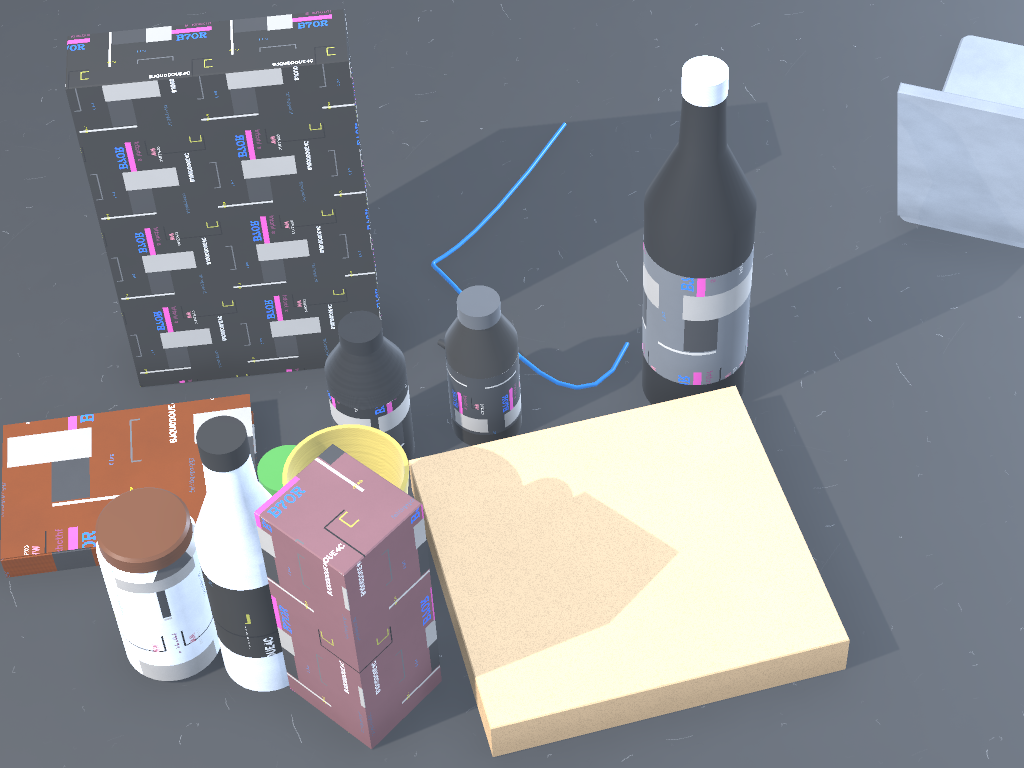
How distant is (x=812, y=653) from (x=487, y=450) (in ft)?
0.899

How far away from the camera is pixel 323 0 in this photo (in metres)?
1.920

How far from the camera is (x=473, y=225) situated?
68.03 inches

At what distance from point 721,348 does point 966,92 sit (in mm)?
407

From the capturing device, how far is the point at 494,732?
138.4cm

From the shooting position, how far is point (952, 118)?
152.8 cm

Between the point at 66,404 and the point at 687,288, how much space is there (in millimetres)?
478

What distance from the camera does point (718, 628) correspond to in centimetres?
142.4

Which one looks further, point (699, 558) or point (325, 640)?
point (699, 558)

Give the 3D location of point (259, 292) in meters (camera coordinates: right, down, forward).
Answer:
(-0.182, -0.066, 1.565)

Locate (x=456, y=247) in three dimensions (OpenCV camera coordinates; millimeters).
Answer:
(-44, -107, 1708)

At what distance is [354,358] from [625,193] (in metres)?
0.355

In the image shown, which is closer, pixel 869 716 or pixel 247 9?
pixel 869 716

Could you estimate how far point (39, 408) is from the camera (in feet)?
5.308

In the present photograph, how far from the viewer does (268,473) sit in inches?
59.51

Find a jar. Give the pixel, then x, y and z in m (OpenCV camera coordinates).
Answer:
(156, 583), at (-0.223, 0.125, 1.366)

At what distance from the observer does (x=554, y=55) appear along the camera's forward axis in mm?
1860

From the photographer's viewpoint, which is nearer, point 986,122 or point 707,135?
point 707,135
